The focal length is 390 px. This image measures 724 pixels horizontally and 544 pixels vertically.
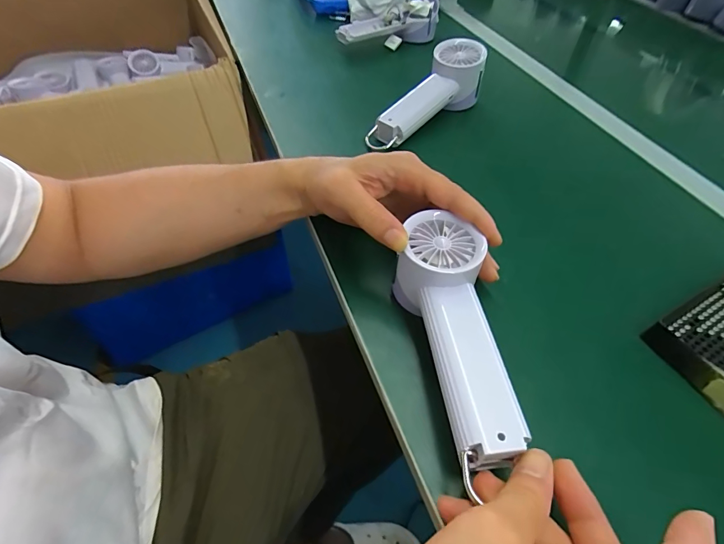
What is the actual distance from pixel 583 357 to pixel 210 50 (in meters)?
0.961

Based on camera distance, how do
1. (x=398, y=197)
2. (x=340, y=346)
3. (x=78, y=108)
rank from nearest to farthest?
(x=398, y=197)
(x=340, y=346)
(x=78, y=108)

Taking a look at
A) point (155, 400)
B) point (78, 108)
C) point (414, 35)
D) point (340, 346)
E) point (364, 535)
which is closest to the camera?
point (155, 400)

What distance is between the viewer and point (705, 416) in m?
0.266

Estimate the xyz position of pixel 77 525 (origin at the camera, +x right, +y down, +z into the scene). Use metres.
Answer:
(-0.188, 0.167, 0.257)

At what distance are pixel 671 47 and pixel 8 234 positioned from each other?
119.8cm

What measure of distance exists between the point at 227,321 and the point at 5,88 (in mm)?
735

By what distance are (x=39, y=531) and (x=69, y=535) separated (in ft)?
0.058

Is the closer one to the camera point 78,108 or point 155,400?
point 155,400

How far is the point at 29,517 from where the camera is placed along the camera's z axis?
0.240 meters

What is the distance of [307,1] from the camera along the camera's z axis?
2.360 feet

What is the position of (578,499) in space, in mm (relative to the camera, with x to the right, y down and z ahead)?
(112, 118, 200)

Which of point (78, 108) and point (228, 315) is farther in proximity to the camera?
point (228, 315)

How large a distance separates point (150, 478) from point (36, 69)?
895 mm

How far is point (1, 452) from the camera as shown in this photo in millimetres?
246

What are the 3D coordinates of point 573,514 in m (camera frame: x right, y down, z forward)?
(0.109, 0.125, 0.198)

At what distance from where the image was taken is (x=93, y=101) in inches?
21.97

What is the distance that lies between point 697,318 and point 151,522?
0.470 metres

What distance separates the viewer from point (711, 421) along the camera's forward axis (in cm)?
26.3

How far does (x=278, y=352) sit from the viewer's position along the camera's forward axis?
0.452 metres

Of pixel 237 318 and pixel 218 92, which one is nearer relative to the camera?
pixel 218 92

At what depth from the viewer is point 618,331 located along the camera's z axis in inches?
12.32

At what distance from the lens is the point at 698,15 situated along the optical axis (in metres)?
0.754
